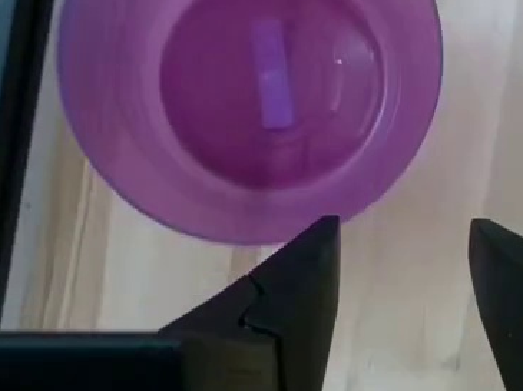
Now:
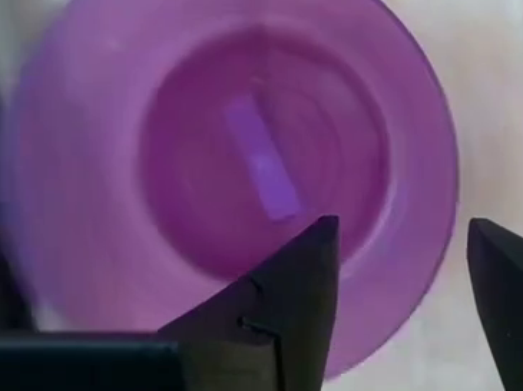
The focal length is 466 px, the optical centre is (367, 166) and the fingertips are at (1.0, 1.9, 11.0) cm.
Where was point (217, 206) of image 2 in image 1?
[221, 105]
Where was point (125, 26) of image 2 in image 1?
out of view
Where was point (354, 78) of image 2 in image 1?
[368, 33]
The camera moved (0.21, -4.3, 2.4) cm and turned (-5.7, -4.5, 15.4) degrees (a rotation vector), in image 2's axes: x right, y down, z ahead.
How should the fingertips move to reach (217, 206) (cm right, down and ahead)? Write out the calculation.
Match in image 1: (221, 105)
Lens distortion: small
With the camera's turn undone = (221, 105) rotated by (5.7, 4.5, -15.4) degrees = (241, 96)
Shift in y = 96 - 206 = -110 px
Pixels from centre = 96 - 166 = -70 px
Depth = (focal length · move down - pixels from centre · move ahead) / shift = (466 · (-4.3) - (-70) · 2.4) / (-110) = (-2003.8 - (-168)) / (-110) = -1835.8 / (-110) = 16.7 cm
Right of the camera = (x - centre x) · depth / focal length = (217 - 367) · 16.7 / 466 = -5.4 cm
Down from the camera = (y - centre y) · depth / focal length = (206 - 166) · 16.7 / 466 = 1.4 cm
From the fingertips = (right, down, depth) - fingertips = (-5.4, 1.4, 16.7) - (1.0, 1.9, 11.0) = (-6.4, -0.5, 5.7) cm
Is that point where the fingertips would close? no
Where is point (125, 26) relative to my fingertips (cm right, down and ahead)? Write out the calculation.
Match in image 1: out of view, so can't triangulate
Depth ≈ 16.1 cm
Right of the camera ≈ -8.5 cm
Down from the camera ≈ -4.9 cm
From the fingertips = (right, down, depth) - fingertips = (-8.5, -4.9, 16.1) - (1.0, 1.9, 11.0) = (-9.5, -6.8, 5.1) cm
Is that point where the fingertips would close? no
